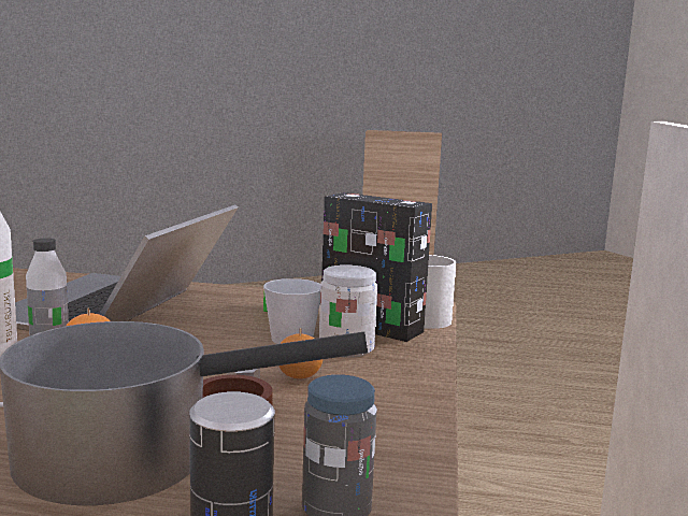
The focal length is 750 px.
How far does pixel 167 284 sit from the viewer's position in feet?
4.16

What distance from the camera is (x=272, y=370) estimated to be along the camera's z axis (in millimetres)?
1032

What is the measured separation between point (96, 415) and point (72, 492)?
0.270 ft

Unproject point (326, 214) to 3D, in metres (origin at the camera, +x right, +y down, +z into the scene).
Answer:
(-0.029, -0.070, 1.207)

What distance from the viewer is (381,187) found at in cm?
277.1

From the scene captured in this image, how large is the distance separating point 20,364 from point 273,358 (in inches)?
10.64

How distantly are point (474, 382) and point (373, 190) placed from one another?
31.46 inches

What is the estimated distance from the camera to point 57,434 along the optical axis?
2.193 ft

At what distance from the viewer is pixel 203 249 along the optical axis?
1323mm

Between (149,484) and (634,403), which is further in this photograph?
(634,403)

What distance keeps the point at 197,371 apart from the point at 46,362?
0.634 feet

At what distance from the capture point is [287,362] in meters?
0.75

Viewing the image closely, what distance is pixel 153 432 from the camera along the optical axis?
0.69 meters

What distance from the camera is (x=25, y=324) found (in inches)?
44.95

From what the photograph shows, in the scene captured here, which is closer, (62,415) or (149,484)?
(62,415)

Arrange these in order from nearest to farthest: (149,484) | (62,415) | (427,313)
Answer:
(62,415) → (149,484) → (427,313)

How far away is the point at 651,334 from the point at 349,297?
0.49 m

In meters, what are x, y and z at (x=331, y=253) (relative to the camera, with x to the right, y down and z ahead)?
(-0.020, -0.008, 1.214)

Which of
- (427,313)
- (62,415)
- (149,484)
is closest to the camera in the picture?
(62,415)

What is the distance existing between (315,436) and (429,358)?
0.47 m

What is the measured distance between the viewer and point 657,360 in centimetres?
116.0

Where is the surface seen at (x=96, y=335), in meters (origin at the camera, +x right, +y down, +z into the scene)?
(-0.282, 0.089, 0.843)
